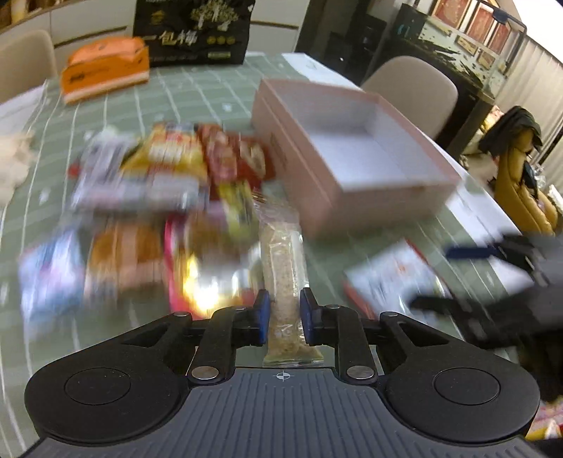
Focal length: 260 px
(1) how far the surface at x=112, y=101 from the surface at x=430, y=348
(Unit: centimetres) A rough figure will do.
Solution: about 44 cm
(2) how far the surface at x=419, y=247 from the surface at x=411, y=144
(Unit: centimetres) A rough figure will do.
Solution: about 15 cm
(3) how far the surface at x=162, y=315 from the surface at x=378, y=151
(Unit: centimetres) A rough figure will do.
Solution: about 35 cm
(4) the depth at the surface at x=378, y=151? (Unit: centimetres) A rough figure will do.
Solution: about 36 cm
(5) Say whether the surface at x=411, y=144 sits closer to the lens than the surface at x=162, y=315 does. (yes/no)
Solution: no
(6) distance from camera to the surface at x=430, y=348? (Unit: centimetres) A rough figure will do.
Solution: about 6 cm
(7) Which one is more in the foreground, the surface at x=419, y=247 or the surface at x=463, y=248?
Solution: the surface at x=463, y=248
